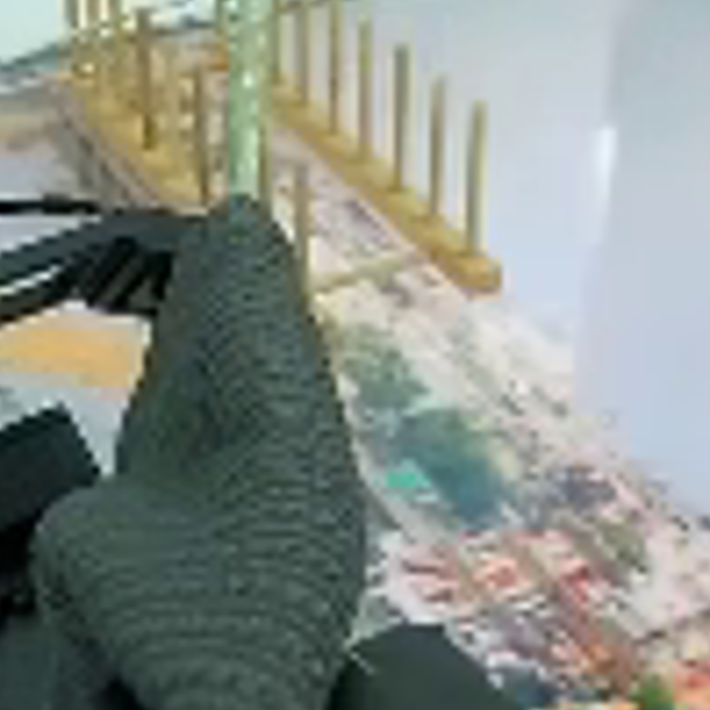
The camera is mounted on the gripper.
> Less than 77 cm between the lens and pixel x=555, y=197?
Nope
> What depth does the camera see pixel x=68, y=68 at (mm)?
Looks like 1253 mm.
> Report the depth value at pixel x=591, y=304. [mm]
It's 979 mm away.
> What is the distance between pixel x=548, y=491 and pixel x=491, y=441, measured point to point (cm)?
Estimated: 5.0 cm.
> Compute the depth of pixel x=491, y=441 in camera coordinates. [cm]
Its depth is about 85.6 cm.
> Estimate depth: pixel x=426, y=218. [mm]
1057 mm, roughly.
